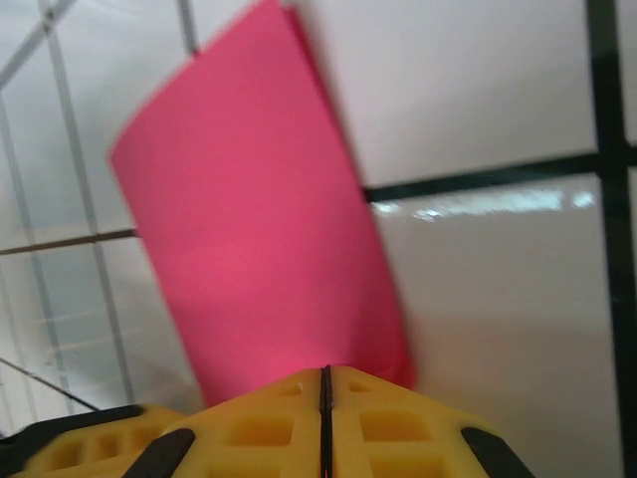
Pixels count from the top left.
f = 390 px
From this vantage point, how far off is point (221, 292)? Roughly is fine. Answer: Around 13 cm.
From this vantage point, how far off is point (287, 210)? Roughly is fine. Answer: Around 10 cm.
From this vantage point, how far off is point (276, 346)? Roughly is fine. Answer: Around 12 cm.
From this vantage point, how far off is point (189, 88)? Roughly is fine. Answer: Around 12 cm.
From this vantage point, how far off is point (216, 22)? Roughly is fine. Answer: Around 11 cm.
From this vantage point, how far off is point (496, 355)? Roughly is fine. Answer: Around 8 cm.
